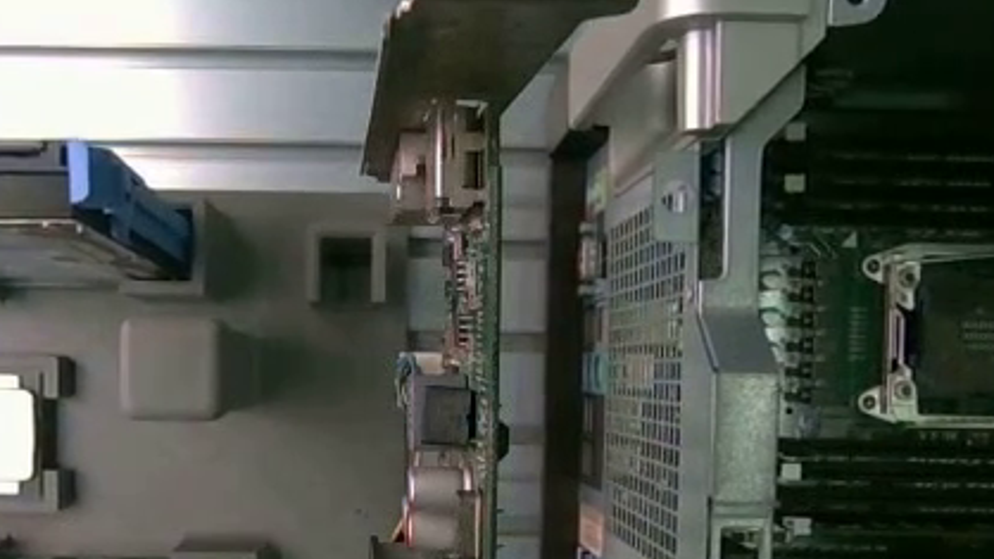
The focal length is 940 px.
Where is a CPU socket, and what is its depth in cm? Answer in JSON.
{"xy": [983, 322], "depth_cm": 38.1}
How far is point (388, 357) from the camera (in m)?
0.398
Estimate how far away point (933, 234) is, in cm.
38.0
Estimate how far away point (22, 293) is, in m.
0.393
